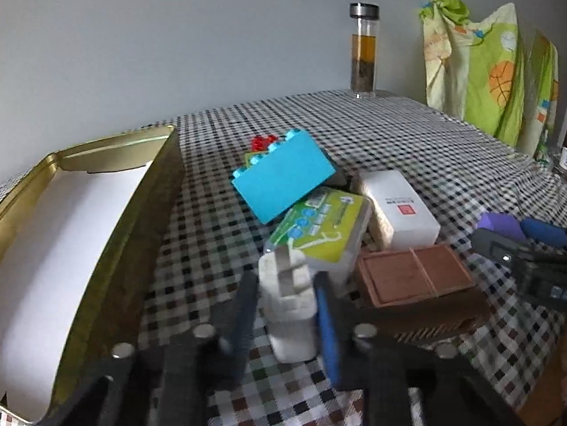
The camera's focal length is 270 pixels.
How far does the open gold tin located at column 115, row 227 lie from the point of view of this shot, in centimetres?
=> 12.7 centimetres.
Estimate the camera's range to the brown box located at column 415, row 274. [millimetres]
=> 142 millimetres.
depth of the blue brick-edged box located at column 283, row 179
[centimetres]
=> 18.3 centimetres.
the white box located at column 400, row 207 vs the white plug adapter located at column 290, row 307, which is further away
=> The white box.
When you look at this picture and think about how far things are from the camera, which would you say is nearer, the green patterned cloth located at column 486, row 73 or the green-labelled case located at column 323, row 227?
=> The green-labelled case.
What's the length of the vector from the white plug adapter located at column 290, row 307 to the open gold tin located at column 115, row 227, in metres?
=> 0.102 metres.
